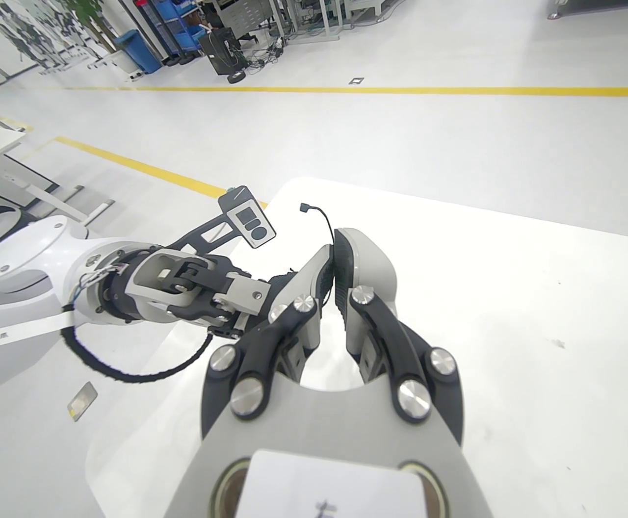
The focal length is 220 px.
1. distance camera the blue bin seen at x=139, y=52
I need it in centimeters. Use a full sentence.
The blue bin seen at x=139, y=52 is at a depth of 369 cm.
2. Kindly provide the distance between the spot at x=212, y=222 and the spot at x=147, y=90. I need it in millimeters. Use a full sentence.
In the real scene, the spot at x=212, y=222 and the spot at x=147, y=90 are separated by 4951 mm, point to point.
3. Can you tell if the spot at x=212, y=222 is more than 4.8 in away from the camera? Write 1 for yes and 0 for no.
1
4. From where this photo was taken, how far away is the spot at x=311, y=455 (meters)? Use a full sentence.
Along the camera's viewing axis, the spot at x=311, y=455 is 0.05 m out.
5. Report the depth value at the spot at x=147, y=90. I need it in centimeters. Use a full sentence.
The spot at x=147, y=90 appears at a camera distance of 349 cm.
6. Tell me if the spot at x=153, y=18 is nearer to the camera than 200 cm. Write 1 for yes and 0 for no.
0
